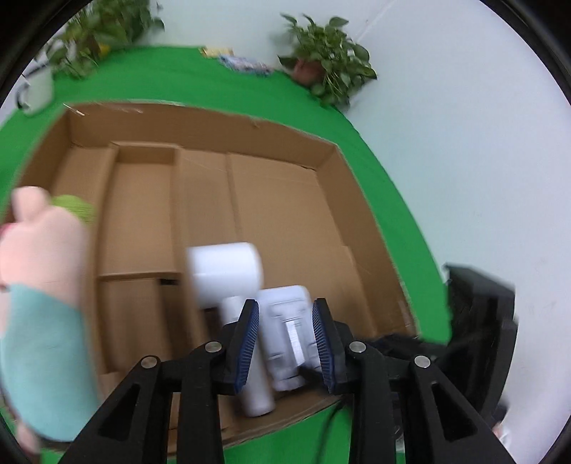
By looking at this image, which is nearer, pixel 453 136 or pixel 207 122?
pixel 207 122

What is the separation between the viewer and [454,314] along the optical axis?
111 mm

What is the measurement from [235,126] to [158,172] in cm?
15.2

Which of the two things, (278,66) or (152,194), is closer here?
(152,194)

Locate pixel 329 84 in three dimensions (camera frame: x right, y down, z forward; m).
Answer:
(0.190, -0.690, 0.745)

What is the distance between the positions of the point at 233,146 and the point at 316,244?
0.22 metres

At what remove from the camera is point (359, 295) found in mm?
339

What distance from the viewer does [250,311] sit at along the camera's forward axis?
0.351 feet

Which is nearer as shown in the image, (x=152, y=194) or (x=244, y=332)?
(x=244, y=332)

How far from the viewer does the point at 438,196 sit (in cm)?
58.1

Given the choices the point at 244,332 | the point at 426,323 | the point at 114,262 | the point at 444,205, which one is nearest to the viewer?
the point at 244,332

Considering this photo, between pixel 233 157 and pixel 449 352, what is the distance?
39.1 cm

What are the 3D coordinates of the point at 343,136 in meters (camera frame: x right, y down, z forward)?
(0.213, -0.398, 0.716)

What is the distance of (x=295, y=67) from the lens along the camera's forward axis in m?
0.84

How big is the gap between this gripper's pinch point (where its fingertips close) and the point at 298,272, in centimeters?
17.9

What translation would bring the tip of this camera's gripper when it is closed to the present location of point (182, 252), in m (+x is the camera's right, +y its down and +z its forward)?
(-0.098, -0.027, 0.063)

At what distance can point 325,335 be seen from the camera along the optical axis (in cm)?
8.5

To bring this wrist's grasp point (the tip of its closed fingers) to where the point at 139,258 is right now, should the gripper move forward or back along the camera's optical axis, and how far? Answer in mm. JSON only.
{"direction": "forward", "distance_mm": 49}

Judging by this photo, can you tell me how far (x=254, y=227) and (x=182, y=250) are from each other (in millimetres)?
129

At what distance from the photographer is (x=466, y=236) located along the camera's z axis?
0.51 metres

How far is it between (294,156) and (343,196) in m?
0.12

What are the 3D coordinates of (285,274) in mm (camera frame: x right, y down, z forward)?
(0, 40, 295)

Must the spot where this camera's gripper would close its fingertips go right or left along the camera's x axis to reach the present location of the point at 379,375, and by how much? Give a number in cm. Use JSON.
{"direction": "right", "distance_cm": 3.1}

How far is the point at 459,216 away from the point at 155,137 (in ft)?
2.62

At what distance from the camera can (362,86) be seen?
0.77 metres

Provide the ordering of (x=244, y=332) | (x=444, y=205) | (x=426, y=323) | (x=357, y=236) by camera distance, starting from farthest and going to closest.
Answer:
(x=444, y=205)
(x=426, y=323)
(x=357, y=236)
(x=244, y=332)

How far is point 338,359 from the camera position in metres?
0.07
